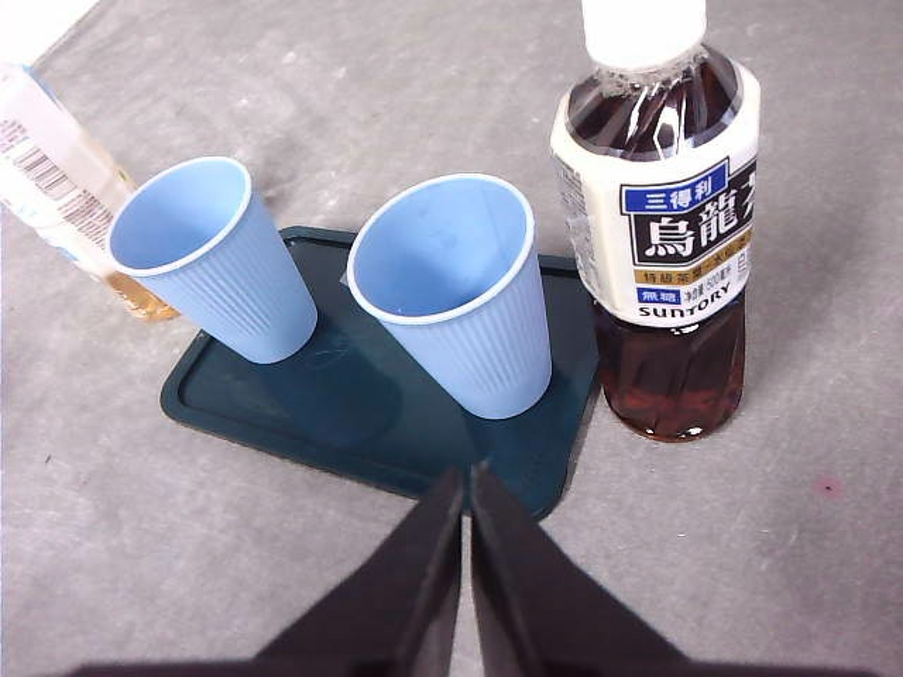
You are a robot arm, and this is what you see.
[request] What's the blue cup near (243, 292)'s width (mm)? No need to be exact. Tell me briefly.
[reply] I'd put it at 69 mm.
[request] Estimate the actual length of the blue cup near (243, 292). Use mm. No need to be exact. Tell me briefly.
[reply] It's about 119 mm long.
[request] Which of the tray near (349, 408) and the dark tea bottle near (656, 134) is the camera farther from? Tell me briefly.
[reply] The tray is deeper.
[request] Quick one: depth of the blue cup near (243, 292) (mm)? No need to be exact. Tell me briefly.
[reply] About 341 mm.
